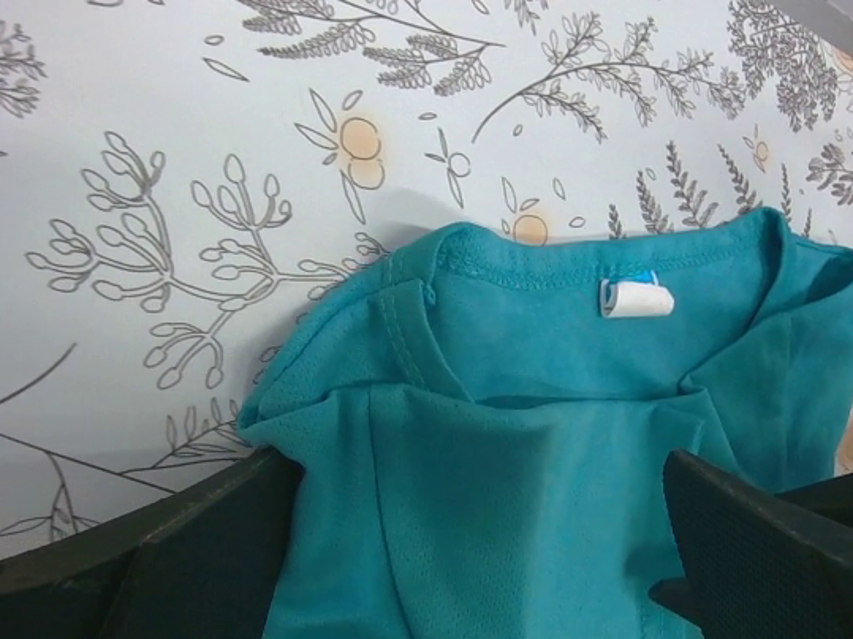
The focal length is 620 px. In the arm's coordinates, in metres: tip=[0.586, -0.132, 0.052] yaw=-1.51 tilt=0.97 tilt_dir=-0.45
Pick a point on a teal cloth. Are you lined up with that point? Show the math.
Teal cloth: pixel (483, 427)
Spot straight below the gripper: (448, 452)
Offset right in the image ~ 0.008 m
Offset up in the image ~ 0.006 m
Image right, in the arm's axes = (cos(yaw), sin(yaw)) = (cos(-1.51), sin(-1.51)) = (0.061, -0.998)
Image up, in the arm's axes = (-sin(yaw), cos(yaw)) = (0.998, 0.061)
Move = offset right * image right + offset up * image up = 0.008 * (0.061, -0.998) + 0.006 * (0.998, 0.061) = (0.006, -0.008) m
New position = tip + move = (0.586, -0.132) + (0.006, -0.008) = (0.592, -0.140) m
Distance to move = sqrt(0.006**2 + (-0.008)**2) = 0.010 m
Lined up (within 0.02 m)? 0.010 < 0.02, so yes
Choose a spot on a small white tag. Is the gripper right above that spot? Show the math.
Small white tag: pixel (633, 296)
Spot straight below the gripper: (448, 452)
Offset right in the image ~ 0.072 m
Offset up in the image ~ 0.043 m
Image right, in the arm's axes = (cos(yaw), sin(yaw)) = (cos(-1.51), sin(-1.51)) = (0.061, -0.998)
Image up, in the arm's axes = (-sin(yaw), cos(yaw)) = (0.998, 0.061)
Move = offset right * image right + offset up * image up = 0.072 * (0.061, -0.998) + 0.043 * (0.998, 0.061) = (0.047, -0.069) m
New position = tip + move = (0.586, -0.132) + (0.047, -0.069) = (0.633, -0.201) m
Distance to move = sqrt(0.047**2 + (-0.069)**2) = 0.083 m
Lined up (within 0.02 m)? 0.083 >= 0.02, so no
